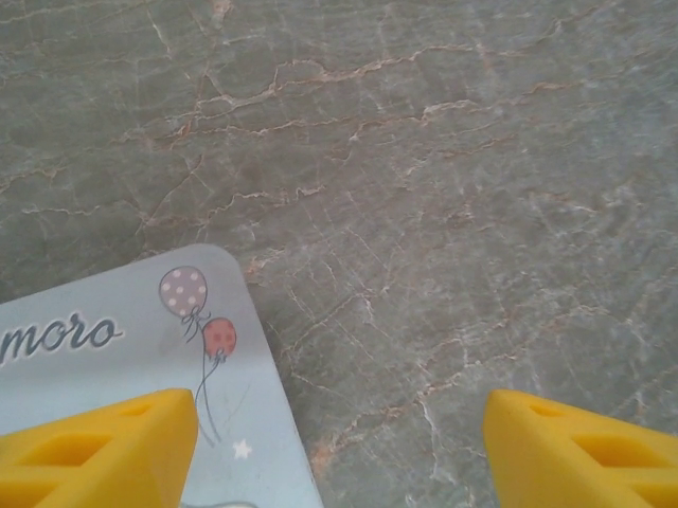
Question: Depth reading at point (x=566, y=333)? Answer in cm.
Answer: 24.8

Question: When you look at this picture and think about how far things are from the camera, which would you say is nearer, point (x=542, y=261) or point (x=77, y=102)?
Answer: point (x=77, y=102)

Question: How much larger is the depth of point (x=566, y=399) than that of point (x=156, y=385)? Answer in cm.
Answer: 10.8

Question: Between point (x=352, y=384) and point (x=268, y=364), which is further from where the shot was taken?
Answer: point (x=352, y=384)

